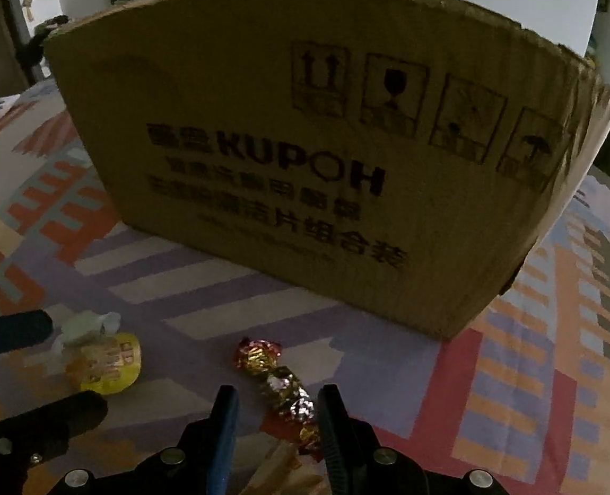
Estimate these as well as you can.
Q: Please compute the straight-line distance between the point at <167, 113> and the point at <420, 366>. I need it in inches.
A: ~6.6in
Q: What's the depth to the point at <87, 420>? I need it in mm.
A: It's about 91mm away.
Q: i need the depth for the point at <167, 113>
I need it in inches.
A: The depth is 4.6in.
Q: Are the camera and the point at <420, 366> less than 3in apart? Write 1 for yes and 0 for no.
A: 0
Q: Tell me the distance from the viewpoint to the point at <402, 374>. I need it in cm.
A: Close to 15.3cm.
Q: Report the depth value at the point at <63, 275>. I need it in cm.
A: I'd estimate 18.7cm.
